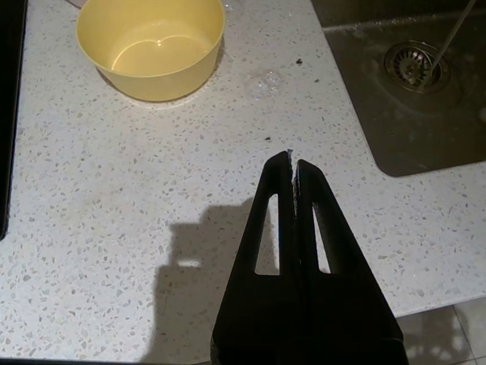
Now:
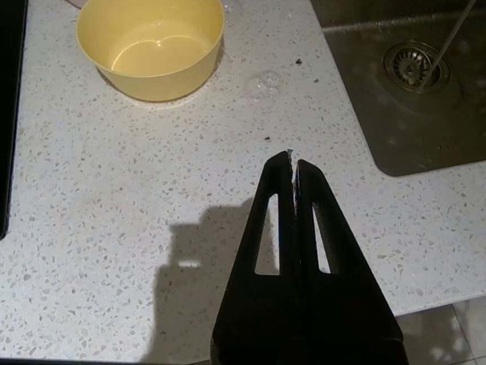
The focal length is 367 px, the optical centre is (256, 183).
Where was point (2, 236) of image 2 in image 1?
[2, 237]
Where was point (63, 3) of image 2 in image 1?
[62, 3]
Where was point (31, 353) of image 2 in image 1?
[31, 354]
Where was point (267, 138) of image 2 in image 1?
[267, 139]
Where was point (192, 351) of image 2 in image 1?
[192, 352]
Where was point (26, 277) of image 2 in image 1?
[25, 277]
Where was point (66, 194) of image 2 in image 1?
[66, 195]
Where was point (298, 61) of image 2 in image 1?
[298, 61]
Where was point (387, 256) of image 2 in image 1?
[387, 256]
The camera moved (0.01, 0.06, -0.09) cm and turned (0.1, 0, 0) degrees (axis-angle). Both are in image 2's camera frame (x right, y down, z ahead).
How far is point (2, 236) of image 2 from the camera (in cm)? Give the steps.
Match in image 1: (2, 237)
Lens distortion: small
Corrected for the turn = (2, 237) rotated by (-0.1, 0, 0) degrees = (2, 238)
Shift in y = 238 - 236 = 2 px, too small to triangulate
Depth by eye: about 26.6 cm
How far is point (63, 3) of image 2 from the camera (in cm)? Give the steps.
Match in image 1: (62, 3)
Lens distortion: small
Corrected for the turn = (62, 3) rotated by (-0.1, 0, 0) degrees = (62, 4)
Shift in x = 62 - 63 = -1 px, too small to triangulate
Depth by eye: about 37.4 cm
